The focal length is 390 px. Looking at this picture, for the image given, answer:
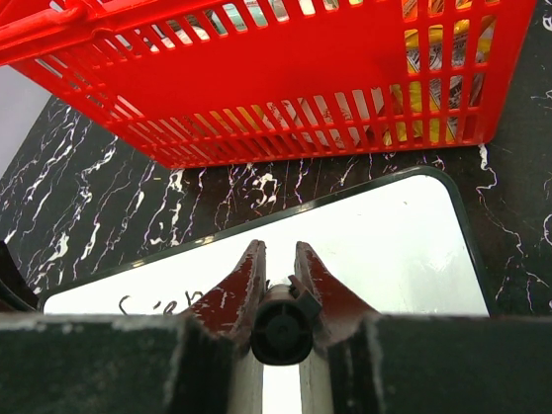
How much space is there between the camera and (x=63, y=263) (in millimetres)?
514

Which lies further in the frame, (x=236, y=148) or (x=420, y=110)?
(x=236, y=148)

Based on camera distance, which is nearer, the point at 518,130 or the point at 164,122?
the point at 518,130

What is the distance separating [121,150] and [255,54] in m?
0.37

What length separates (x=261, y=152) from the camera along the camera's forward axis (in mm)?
425

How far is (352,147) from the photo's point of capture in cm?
38.6

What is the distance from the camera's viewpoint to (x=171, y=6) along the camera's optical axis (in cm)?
24.7

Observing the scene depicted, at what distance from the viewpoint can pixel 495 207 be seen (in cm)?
32.6

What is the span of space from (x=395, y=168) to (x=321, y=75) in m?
0.14

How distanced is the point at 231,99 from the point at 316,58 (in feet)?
0.30

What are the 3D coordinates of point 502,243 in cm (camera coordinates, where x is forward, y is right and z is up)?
(31.1, 18.6, -3.0)

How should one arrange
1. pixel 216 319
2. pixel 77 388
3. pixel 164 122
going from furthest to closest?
pixel 164 122, pixel 216 319, pixel 77 388

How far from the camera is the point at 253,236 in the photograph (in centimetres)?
24.0

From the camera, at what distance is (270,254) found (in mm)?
239

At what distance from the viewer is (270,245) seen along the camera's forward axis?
0.24 metres

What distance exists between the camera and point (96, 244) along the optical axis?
506mm

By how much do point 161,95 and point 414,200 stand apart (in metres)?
0.25

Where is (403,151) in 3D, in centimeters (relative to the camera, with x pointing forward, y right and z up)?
(38.9, 12.9, 5.6)

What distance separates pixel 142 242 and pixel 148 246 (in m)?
0.01

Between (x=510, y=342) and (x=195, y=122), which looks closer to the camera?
(x=510, y=342)

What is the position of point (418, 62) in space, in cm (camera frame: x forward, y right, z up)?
(27.3, 10.3, 10.4)

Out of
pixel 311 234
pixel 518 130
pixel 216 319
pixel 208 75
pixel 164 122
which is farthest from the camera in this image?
pixel 164 122

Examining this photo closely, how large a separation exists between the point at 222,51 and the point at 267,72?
0.124ft
